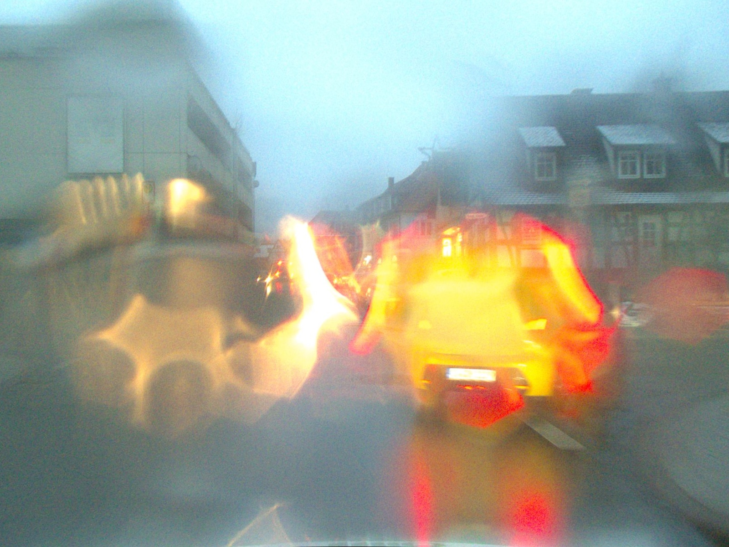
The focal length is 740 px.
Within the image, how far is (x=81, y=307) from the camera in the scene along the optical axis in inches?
989

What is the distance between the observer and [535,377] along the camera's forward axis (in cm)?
740

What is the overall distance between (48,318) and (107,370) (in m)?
9.90

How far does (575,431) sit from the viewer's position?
7.16 metres

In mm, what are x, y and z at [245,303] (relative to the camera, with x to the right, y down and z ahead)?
(-7329, 1746, 45285)

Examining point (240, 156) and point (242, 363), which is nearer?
point (242, 363)

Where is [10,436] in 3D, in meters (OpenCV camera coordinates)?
(-3.47, 1.52, 7.15)

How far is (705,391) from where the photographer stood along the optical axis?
9.03m

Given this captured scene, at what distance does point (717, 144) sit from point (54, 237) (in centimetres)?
2996

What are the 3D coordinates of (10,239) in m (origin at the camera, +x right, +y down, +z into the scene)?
(-17.27, -1.57, 35.47)

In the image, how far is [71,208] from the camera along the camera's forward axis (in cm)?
3539

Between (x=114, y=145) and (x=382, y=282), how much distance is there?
16557mm

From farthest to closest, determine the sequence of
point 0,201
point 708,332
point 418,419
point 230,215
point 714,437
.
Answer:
point 230,215, point 0,201, point 708,332, point 418,419, point 714,437

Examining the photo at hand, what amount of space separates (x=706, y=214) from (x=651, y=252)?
246cm

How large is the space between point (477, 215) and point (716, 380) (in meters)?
15.5

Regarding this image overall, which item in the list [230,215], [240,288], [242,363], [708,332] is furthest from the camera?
[230,215]

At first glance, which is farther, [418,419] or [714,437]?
[418,419]

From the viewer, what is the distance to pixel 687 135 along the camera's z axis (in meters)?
31.2

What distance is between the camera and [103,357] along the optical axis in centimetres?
3420

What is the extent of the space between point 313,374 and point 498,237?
19.2 meters

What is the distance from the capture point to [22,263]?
34427 millimetres

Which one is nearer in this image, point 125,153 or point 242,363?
point 242,363

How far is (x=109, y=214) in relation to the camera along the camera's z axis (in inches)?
1395
